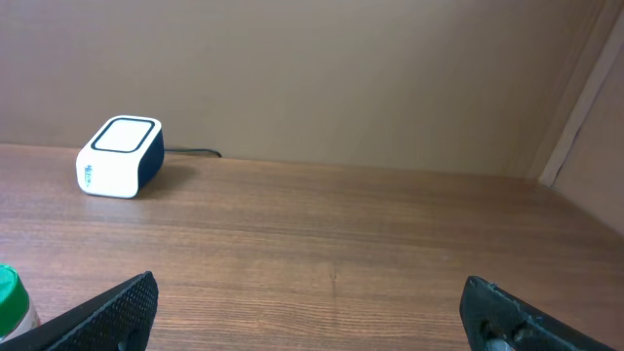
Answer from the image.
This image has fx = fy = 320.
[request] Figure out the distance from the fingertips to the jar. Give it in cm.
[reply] 22.6
